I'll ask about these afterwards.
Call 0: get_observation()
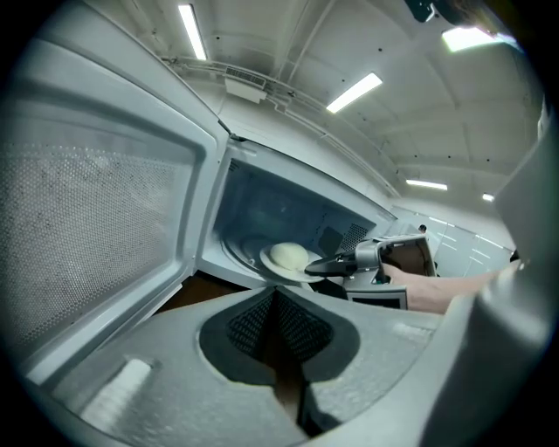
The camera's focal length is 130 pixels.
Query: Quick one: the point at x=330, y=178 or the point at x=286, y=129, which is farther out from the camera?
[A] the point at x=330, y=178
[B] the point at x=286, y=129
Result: [B] the point at x=286, y=129
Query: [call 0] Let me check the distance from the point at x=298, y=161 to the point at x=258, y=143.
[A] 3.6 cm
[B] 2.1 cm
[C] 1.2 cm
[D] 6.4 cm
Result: [D] 6.4 cm
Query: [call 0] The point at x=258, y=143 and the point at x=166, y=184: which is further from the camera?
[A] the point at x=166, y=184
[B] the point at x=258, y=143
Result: [B] the point at x=258, y=143
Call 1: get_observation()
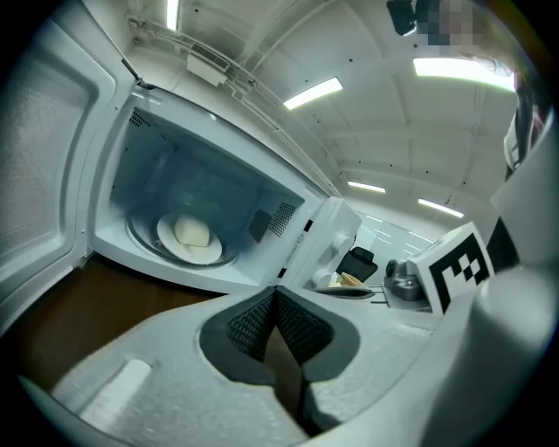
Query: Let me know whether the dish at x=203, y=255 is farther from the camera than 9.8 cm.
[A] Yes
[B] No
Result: [A] Yes
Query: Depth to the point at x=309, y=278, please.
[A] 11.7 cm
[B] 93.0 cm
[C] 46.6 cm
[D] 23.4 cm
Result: [D] 23.4 cm
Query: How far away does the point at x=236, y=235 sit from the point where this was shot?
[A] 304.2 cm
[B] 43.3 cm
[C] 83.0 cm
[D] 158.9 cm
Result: [B] 43.3 cm
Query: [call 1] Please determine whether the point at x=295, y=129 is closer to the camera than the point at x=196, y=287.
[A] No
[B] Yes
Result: [A] No
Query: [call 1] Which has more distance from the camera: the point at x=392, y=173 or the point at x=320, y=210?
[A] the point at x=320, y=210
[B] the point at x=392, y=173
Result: [B] the point at x=392, y=173
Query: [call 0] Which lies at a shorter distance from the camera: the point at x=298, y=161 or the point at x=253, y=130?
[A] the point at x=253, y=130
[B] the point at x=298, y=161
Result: [B] the point at x=298, y=161
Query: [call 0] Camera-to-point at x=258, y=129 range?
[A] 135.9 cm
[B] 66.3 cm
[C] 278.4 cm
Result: [C] 278.4 cm
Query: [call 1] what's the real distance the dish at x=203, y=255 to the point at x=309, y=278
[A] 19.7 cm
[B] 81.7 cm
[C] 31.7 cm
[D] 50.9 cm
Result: [A] 19.7 cm
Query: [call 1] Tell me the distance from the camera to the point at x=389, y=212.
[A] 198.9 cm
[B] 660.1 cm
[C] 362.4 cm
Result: [C] 362.4 cm
